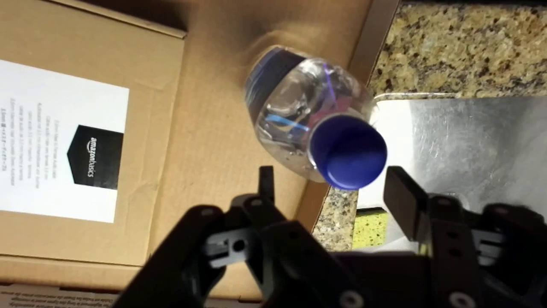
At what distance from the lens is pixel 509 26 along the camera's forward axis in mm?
323

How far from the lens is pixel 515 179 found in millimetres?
625

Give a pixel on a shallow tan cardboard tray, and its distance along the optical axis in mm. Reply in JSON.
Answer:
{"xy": [213, 141], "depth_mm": 318}

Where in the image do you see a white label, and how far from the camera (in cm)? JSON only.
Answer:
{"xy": [59, 145], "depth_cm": 26.8}

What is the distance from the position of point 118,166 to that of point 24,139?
0.07 metres

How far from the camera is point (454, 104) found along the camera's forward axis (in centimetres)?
53.4

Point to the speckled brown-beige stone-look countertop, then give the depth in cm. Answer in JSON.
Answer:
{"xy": [461, 47], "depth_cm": 32.3}

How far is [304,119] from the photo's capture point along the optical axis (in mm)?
175

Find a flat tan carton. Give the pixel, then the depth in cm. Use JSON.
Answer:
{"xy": [148, 103], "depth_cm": 27.1}

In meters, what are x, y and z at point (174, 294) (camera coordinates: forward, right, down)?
(0.080, -0.026, 0.036)

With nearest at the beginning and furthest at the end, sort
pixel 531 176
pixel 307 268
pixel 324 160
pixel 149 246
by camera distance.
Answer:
pixel 307 268
pixel 324 160
pixel 149 246
pixel 531 176

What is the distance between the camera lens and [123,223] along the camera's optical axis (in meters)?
0.31

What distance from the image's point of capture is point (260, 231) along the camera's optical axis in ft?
0.34

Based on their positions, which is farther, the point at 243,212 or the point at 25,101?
the point at 25,101

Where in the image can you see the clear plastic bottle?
(290, 103)

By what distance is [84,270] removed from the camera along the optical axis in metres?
0.35

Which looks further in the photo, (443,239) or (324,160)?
(324,160)

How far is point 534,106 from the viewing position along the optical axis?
22.09 inches

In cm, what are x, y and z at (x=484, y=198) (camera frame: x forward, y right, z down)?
(62.9, 41.8, 8.8)

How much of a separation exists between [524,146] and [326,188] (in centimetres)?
50.4

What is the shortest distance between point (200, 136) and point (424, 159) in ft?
1.40

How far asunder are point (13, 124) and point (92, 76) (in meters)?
0.08
